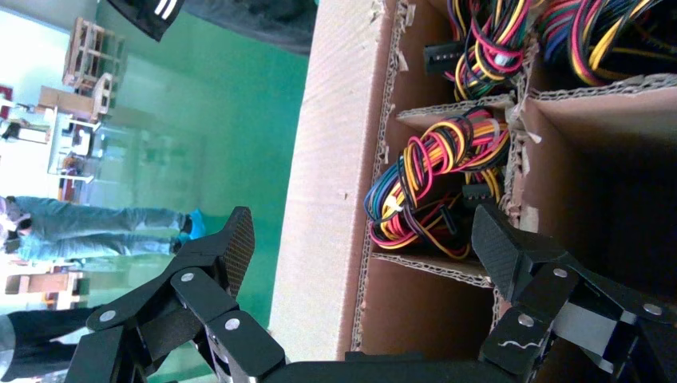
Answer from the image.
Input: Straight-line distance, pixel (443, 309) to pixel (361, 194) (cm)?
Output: About 11.2 centimetres, straight-line.
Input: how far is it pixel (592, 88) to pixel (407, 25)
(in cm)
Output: approx 12.5 centimetres
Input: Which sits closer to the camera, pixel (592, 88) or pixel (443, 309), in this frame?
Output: Pixel (592, 88) is closer.
